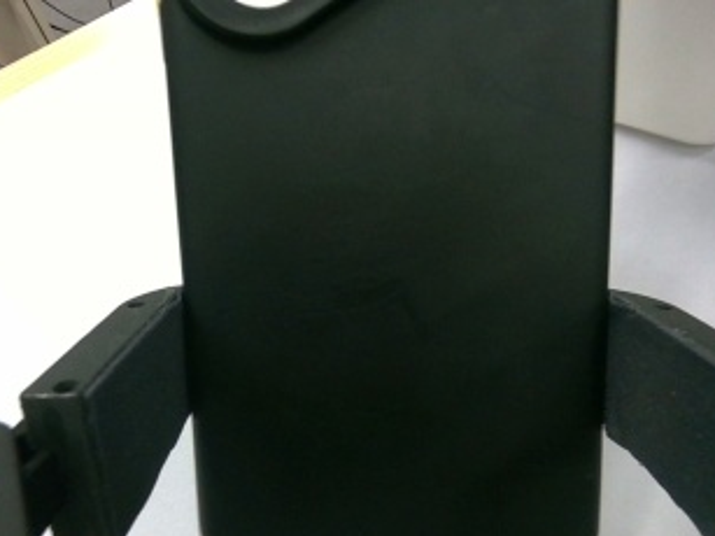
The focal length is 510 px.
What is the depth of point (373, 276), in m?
0.082
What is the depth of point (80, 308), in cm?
21.5
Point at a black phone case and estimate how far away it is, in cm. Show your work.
Location: (392, 124)
Edge pixels: (185, 279), (606, 279)
Span in the image = 606 - 185 = 421 px
Physical span ~ 7.0 cm
Depth = focal length * physical span / span in the image = 510 * 7.0 / 421 = 8.5 cm
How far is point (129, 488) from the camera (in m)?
0.069
